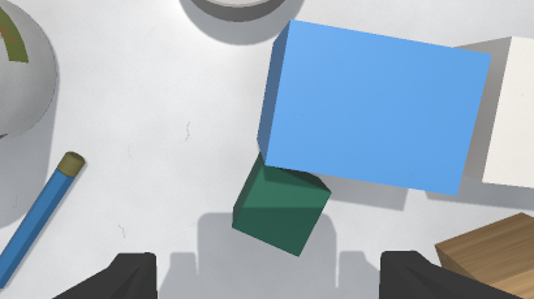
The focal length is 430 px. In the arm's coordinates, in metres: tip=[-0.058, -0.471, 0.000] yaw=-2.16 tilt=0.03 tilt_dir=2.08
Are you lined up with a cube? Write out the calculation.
Cube: pixel (280, 206)
Going straight down, the gripper lands at: (259, 224)
Offset right in the picture ≈ 0.009 m
Offset up in the picture ≈ 0.008 m
Picture right, in the arm's axes = (cos(yaw), sin(yaw)) = (cos(-2.16), sin(-2.16)) = (-0.556, -0.831)
Picture up, in the arm's axes = (-sin(yaw), cos(yaw)) = (0.831, -0.556)
Move = offset right × picture right + offset up × picture up = 0.009 × (-0.556, -0.831) + 0.008 × (0.831, -0.556) = (0.002, -0.012) m
New position = tip + move = (-0.058, -0.471) + (0.002, -0.012) = (-0.056, -0.483) m
Distance to move = √(0.002² + (-0.012)²) = 0.012 m
Lined up (within 0.02 m)? 0.012 < 0.02, so yes
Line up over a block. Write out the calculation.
Block: pixel (370, 107)
Going straight down, the gripper lands at: (259, 224)
Offset right in the picture ≈ 0.032 m
Offset up in the picture ≈ 0.051 m
Picture right, in the arm's axes = (cos(yaw), sin(yaw)) = (cos(-2.16), sin(-2.16)) = (-0.556, -0.831)
Picture up, in the arm's axes = (-sin(yaw), cos(yaw)) = (0.831, -0.556)
Move = offset right × picture right + offset up × picture up = 0.032 × (-0.556, -0.831) + 0.051 × (0.831, -0.556) = (0.025, -0.055) m
New position = tip + move = (-0.058, -0.471) + (0.025, -0.055) = (-0.033, -0.526) m
Distance to move = √(0.025² + (-0.055)²) = 0.060 m
Lined up before moving (within 0.02 m)? 0.060 ≥ 0.02, so no
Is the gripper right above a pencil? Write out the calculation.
Pencil: pixel (31, 225)
Going straight down, the gripper lands at: (259, 224)
Offset right in the picture ≈ -0.105 m
Offset up in the picture ≈ -0.008 m
Picture right, in the arm's axes = (cos(yaw), sin(yaw)) = (cos(-2.16), sin(-2.16)) = (-0.556, -0.831)
Picture up, in the arm's axes = (-sin(yaw), cos(yaw)) = (0.831, -0.556)
Move = offset right × picture right + offset up × picture up = -0.105 × (-0.556, -0.831) + (-0.008) × (0.831, -0.556) = (0.052, 0.092) m
New position = tip + move = (-0.058, -0.471) + (0.052, 0.092) = (-0.006, -0.379) m
Distance to move = √(0.052² + 0.092²) = 0.106 m
Lined up (within 0.02 m)? 0.106 ≥ 0.02, so no
